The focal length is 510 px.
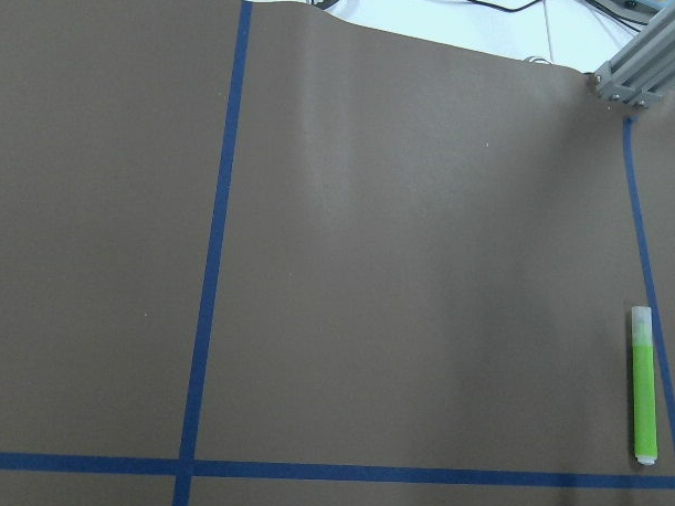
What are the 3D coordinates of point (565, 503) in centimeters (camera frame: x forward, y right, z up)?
(39.2, 17.5, -19.3)

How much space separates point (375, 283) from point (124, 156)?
220 mm

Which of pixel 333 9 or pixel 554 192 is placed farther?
pixel 333 9

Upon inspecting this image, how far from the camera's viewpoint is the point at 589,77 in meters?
0.544

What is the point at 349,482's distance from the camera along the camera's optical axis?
0.360m

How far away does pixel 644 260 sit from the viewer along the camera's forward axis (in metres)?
0.489

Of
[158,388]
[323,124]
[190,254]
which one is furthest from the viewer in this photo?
[323,124]

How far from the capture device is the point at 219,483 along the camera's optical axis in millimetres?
340

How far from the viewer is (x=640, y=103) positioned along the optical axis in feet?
1.774

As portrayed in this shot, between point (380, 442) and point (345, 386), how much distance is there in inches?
1.87

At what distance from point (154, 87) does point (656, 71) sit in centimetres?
47.0

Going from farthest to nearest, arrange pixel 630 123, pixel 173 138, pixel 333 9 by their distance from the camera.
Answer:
1. pixel 333 9
2. pixel 630 123
3. pixel 173 138

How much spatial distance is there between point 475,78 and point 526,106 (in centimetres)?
5.9

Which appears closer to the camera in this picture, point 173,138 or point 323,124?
point 173,138

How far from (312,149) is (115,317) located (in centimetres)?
20.6

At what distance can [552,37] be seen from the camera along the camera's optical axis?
0.715m

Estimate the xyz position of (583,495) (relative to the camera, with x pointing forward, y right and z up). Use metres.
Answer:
(0.398, 0.192, -0.190)

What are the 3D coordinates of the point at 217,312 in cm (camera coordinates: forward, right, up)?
(37.7, -8.8, -4.3)

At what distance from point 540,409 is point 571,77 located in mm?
348

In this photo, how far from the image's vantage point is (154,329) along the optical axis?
14.24 inches

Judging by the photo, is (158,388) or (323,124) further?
(323,124)

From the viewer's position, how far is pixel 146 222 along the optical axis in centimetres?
38.6

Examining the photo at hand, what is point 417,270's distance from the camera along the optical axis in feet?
1.404
